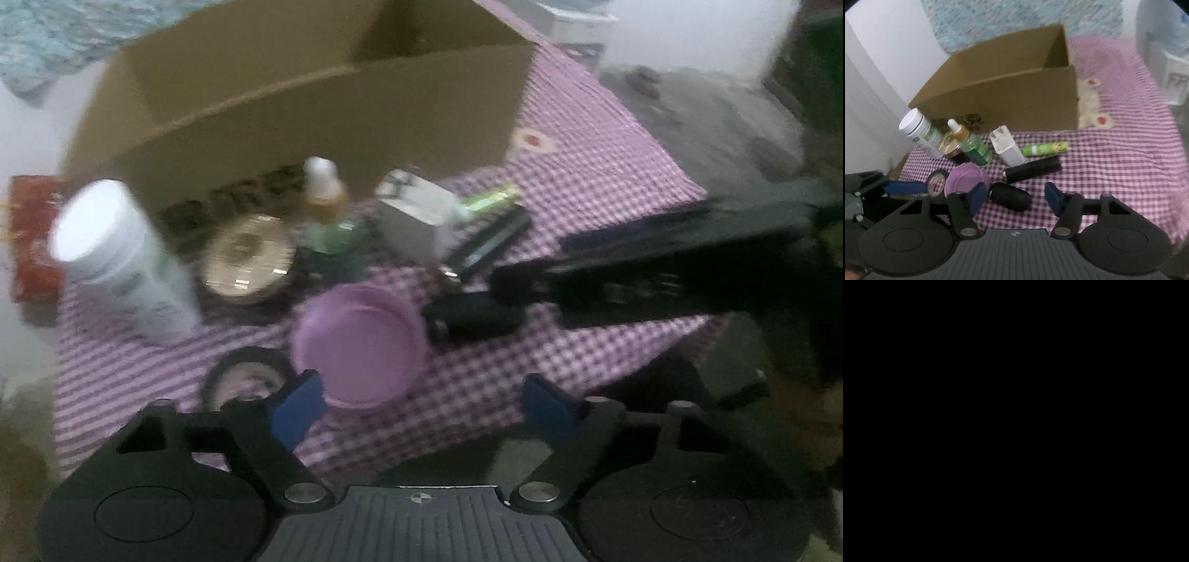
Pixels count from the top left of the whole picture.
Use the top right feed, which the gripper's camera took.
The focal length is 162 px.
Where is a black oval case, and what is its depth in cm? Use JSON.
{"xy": [1010, 197], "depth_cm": 19.3}
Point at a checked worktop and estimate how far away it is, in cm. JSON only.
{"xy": [1113, 172], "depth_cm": 17.8}
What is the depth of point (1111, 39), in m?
0.356
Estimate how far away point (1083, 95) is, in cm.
27.0
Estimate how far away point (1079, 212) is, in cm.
7.1
